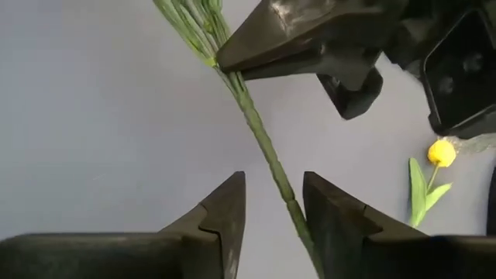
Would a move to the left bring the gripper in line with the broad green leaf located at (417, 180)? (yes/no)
no
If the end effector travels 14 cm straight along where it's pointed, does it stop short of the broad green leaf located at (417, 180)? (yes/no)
yes
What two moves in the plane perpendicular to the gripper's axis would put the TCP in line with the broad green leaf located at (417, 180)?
right 22.7 cm, then down 12.3 cm
